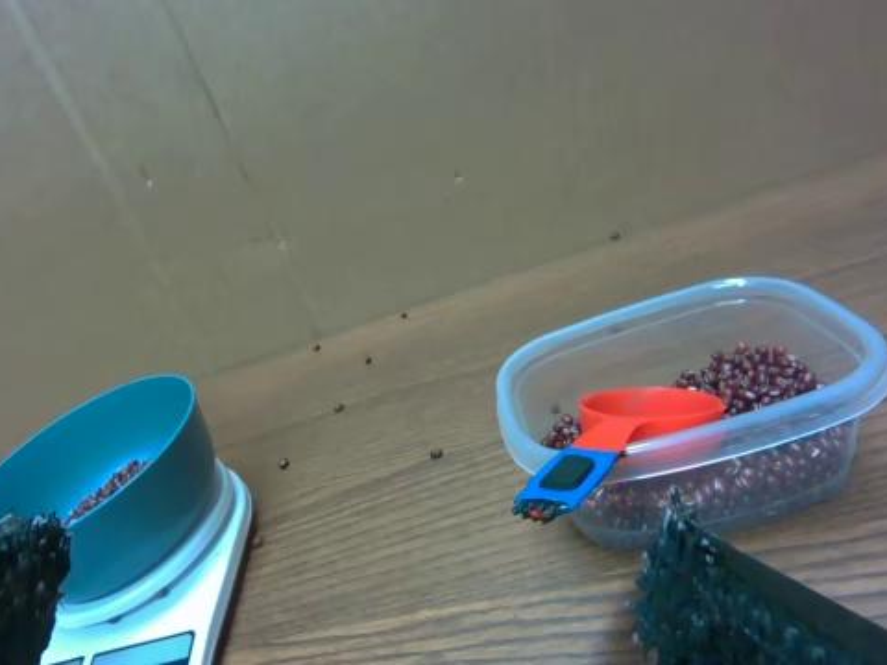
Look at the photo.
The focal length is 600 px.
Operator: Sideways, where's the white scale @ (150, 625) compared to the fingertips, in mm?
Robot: 121 millimetres left
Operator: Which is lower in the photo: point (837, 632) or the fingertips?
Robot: point (837, 632)
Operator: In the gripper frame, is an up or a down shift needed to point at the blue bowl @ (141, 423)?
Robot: down
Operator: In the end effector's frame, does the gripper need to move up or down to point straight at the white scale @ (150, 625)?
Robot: down
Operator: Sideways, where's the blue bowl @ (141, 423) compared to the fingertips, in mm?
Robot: 170 millimetres left
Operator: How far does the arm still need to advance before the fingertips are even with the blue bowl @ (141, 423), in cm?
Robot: 31.3 centimetres
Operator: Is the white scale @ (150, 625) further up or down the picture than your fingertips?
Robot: down
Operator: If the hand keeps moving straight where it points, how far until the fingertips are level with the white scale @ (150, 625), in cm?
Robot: 16.7 centimetres
